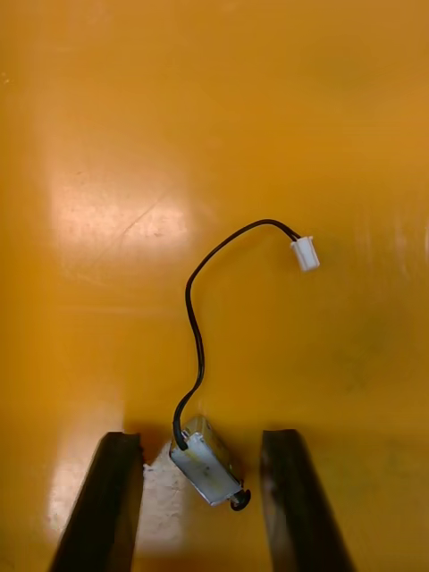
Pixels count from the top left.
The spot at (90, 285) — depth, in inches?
Roughly 4.0 inches
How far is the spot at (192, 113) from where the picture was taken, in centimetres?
Roughly 9.5 centimetres
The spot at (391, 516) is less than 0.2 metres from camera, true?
Yes
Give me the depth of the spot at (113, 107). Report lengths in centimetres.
Roughly 9.6 centimetres
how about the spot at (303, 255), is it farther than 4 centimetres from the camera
Yes
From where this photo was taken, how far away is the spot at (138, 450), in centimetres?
Roughly 9.3 centimetres
